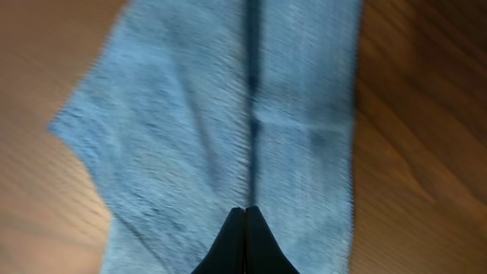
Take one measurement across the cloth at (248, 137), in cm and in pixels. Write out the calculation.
True size ≈ 20.1 cm
Opposite edges: (59, 137), (351, 137)
Size in the image = 351 - 59 = 292 px
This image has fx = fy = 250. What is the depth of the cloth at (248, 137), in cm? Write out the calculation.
Distance from the camera = focal length * true size / size in the image = 250 * 20.1 / 292 = 17.2 cm
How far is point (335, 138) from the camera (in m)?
0.162
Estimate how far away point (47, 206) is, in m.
0.189
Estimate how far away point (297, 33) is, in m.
0.147
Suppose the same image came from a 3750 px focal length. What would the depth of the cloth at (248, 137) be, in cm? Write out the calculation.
Distance from the camera = focal length * true size / size in the image = 3750 * 20.1 / 292 = 258.1 cm
